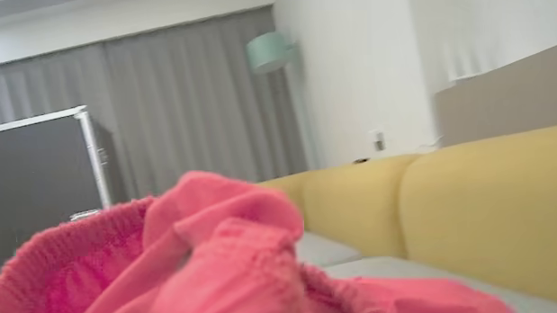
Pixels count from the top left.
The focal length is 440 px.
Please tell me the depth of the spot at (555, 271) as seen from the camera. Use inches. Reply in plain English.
The depth of the spot at (555, 271) is 38.3 in.
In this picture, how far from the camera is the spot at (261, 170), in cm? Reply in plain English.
The camera is separated from the spot at (261, 170) by 369.4 cm.
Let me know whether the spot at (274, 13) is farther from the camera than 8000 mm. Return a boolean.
false
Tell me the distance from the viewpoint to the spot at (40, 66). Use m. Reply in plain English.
The spot at (40, 66) lies at roughly 3.401 m from the camera.
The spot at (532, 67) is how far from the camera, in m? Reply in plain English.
Relative to the camera, the spot at (532, 67) sits at a depth of 1.411 m.
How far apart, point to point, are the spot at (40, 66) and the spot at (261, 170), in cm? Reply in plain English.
Between the spot at (40, 66) and the spot at (261, 170), the distance is 194.7 cm.
